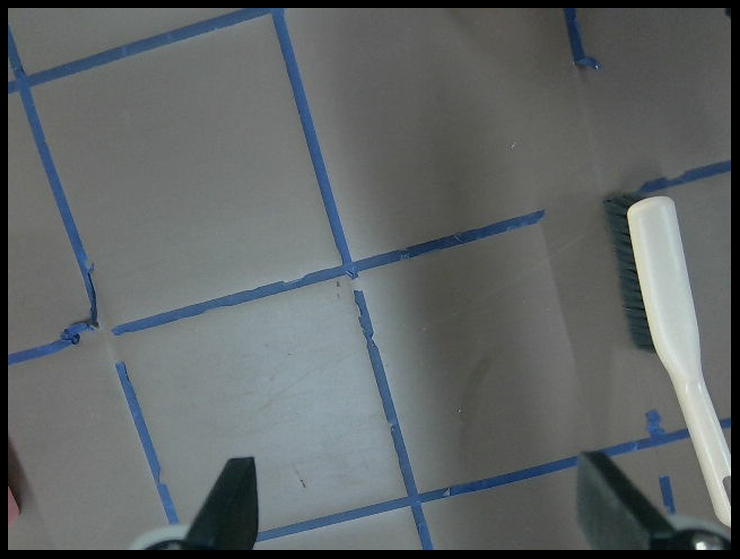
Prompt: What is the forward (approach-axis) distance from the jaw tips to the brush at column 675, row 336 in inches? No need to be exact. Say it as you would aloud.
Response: eleven inches

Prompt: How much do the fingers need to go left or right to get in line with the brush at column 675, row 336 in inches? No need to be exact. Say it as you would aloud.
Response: right: nine inches

